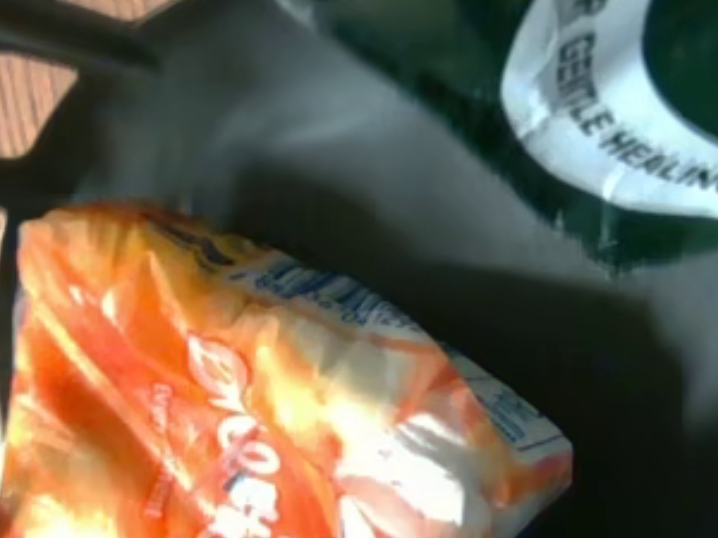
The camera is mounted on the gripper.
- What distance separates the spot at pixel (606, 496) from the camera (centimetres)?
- 9.5 cm
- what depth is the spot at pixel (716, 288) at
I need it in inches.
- 3.4 in
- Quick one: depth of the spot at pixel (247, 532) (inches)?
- 3.3 in
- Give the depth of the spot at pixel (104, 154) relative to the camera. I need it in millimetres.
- 118 mm
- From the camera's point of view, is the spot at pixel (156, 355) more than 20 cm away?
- no
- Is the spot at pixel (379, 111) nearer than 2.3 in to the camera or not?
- no
